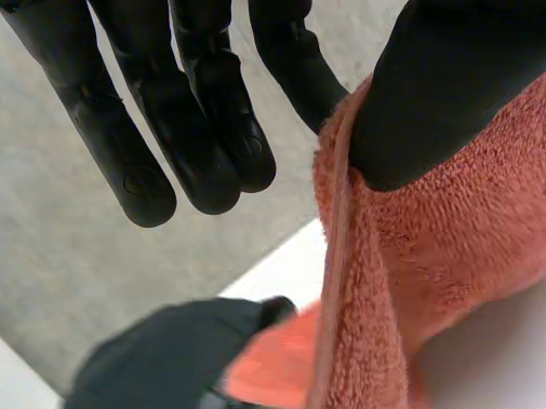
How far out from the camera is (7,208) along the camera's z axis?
590 millimetres

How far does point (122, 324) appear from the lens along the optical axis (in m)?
0.651

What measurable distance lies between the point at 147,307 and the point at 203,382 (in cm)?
32.7

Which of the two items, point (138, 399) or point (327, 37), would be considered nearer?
point (138, 399)

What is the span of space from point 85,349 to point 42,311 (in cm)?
8.7

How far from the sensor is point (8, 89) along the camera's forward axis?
1.900ft

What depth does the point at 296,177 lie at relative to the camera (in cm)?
71.7

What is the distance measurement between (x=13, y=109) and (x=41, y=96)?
0.041 meters

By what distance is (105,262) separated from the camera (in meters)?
0.636

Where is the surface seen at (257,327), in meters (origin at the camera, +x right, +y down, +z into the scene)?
(-0.014, 0.117, 0.397)

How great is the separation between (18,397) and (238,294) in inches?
13.09

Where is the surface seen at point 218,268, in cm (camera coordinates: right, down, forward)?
(-8.8, 10.5, 68.9)

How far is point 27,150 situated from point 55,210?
0.305 ft

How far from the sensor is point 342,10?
2.349 feet

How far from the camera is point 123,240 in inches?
25.24

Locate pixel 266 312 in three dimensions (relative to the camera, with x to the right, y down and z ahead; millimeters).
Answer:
(-6, 105, 410)

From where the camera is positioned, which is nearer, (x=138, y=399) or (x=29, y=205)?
(x=138, y=399)

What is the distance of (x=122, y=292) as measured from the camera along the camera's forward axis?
25.47 inches

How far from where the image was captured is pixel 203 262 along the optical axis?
26.80 inches

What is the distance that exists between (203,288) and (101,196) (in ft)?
0.704
